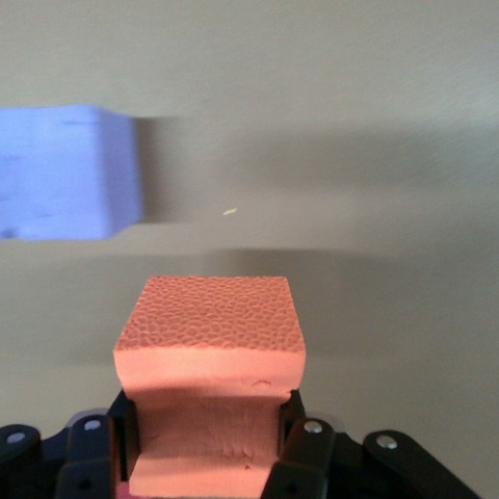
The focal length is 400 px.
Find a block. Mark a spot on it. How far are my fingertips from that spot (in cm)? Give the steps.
Where the fingertips would meet: pixel (212, 406), depth ≈ 16.4 cm
Block: pixel (53, 174), depth ≈ 17.5 cm
Ahead = object depth - fingertip depth = 17.5 - 16.4 = 1.1 cm
Right of the fingertips ≈ -7.0 cm
Down from the fingertips ≈ -9.7 cm
Total distance = √(ahead² + right² + down²) = √(1.1² + (-7.0)² + (-9.7)²) = 12.0 cm
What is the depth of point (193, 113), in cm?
22.3
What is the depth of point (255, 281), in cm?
16.8
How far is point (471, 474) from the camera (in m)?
0.28
